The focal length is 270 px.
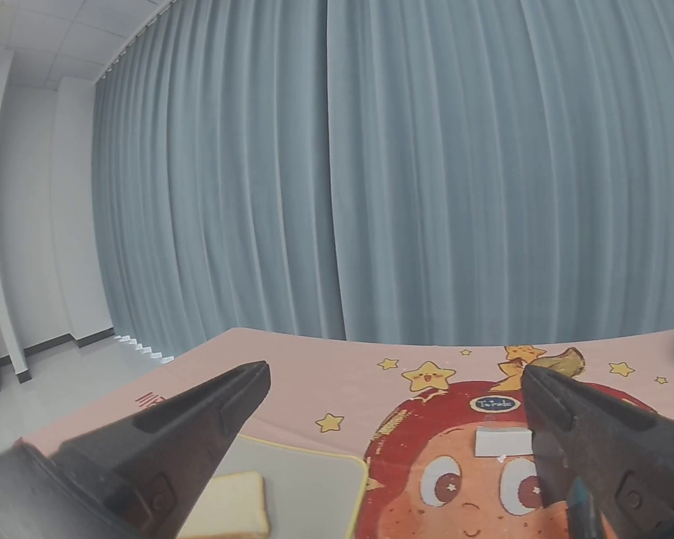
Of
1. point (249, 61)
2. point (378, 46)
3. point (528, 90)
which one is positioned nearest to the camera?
point (528, 90)

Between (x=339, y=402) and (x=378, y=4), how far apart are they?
1.308 m

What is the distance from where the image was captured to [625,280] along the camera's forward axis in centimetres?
61.7

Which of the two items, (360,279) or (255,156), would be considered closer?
(360,279)

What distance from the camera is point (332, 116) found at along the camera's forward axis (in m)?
0.938

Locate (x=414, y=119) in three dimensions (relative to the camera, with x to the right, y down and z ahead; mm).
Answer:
(269, -553, 866)

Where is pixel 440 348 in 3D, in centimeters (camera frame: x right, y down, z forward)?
(18.8, 15.2, 47.5)

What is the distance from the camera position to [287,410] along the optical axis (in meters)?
0.380

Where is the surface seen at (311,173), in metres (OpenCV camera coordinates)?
(-0.108, -0.374, 1.037)

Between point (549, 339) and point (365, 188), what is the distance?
90.5cm

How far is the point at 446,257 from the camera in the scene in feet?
2.928

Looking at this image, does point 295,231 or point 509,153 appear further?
point 295,231

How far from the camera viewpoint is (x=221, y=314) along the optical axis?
1.574 metres

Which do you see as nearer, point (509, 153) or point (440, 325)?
point (509, 153)

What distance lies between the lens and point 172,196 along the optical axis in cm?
158.9

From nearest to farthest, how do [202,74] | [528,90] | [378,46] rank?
1. [528,90]
2. [378,46]
3. [202,74]

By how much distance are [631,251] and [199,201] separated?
6.657 ft

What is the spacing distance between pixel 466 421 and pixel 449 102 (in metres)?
0.929

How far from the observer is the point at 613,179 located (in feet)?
1.795

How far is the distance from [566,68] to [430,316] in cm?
106.3

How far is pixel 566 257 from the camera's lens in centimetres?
69.4

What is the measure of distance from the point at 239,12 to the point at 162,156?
1.011 meters

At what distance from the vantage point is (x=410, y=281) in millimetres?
999
